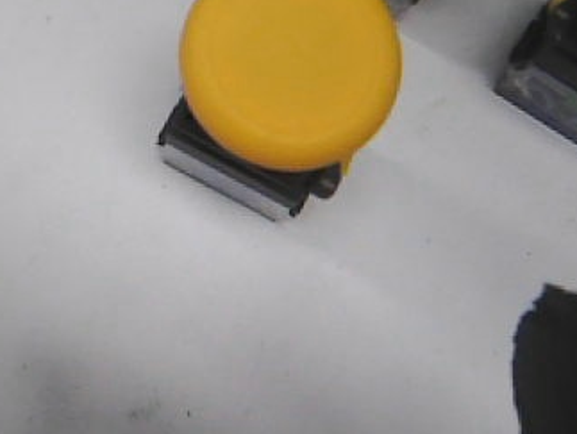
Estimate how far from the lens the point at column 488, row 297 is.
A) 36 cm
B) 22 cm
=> B) 22 cm
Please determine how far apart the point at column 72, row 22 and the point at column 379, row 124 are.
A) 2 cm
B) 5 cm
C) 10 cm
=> C) 10 cm
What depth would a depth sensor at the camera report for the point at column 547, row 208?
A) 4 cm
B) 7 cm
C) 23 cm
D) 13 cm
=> C) 23 cm
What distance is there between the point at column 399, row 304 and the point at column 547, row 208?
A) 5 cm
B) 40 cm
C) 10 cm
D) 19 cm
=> A) 5 cm
